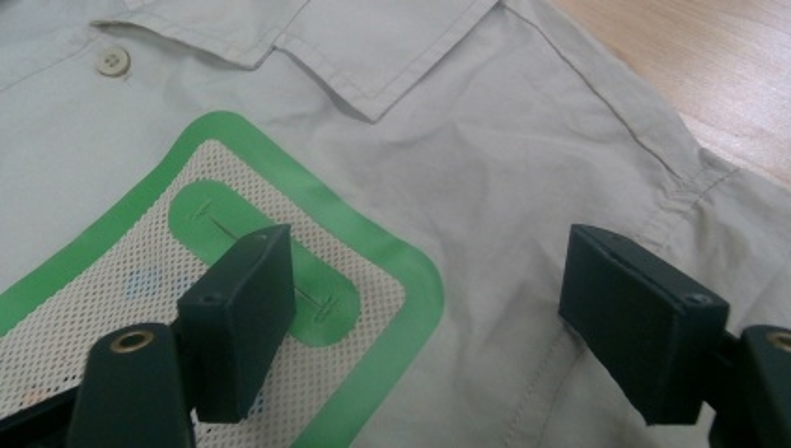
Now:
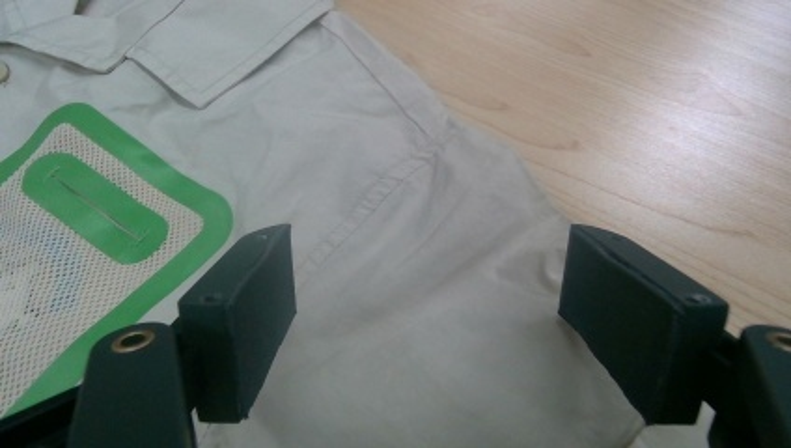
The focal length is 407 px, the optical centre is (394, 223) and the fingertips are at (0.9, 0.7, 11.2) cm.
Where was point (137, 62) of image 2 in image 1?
[290, 55]
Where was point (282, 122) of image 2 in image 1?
[483, 147]
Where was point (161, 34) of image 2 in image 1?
[315, 16]
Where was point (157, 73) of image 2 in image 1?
[318, 72]
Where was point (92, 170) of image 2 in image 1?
[252, 207]
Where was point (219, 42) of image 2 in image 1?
[387, 28]
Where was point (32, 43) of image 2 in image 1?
[160, 26]
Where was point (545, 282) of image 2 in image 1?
out of view
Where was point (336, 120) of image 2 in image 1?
[550, 147]
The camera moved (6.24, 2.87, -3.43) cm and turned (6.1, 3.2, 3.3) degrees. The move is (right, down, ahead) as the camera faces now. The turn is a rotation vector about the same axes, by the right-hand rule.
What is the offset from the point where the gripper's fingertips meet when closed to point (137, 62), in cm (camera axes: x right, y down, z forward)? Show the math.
Match in image 1: (290, 55)
Lens distortion: small
With the camera's turn undone = (290, 55) rotated by (-6.1, -3.2, -3.3) degrees = (262, 108)
Shift in x = 262 - 137 = 125 px
Pixels from centre = 262 - 394 = -132 px
Depth = (focal length · move right - pixels from centre · move ahead) / shift = (407 · 6.24 - (-132) · (-3.43)) / 125 = (2539.68 - 452.76) / 125 = 2086.92 / 125 = 16.7 cm
Right of the camera ≈ -10.7 cm
Down from the camera ≈ -6.7 cm
From the fingertips = (right, down, depth) - fingertips = (-10.7, -6.7, 16.7) - (0.9, 0.7, 11.2) = (-11.6, -7.4, 5.5) cm
Between the fingers? no
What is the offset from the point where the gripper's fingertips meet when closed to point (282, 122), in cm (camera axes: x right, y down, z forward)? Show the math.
Match in image 1: (483, 147)
Lens distortion: small
With the camera's turn undone = (483, 147) rotated by (-6.1, -3.2, -3.3) degrees = (455, 187)
Shift in x = 455 - 282 = 173 px
Pixels from centre = 455 - 394 = 61 px
Depth = (focal length · move right - pixels from centre · move ahead) / shift = (407 · 6.24 - 61 · (-3.43)) / 173 = (2539.68 - (-209.23)) / 173 = 2748.91 / 173 = 15.9 cm
Right of the camera = (x - centre x) · depth / focal length = (282 - 394) · 15.9 / 407 = -4.4 cm
Down from the camera = (y - centre y) · depth / focal length = (122 - 223) · 15.9 / 407 = -3.9 cm
From the fingertips = (right, down, depth) - fingertips = (-4.4, -3.9, 15.9) - (0.9, 0.7, 11.2) = (-5.3, -4.6, 4.7) cm
Between the fingers? no
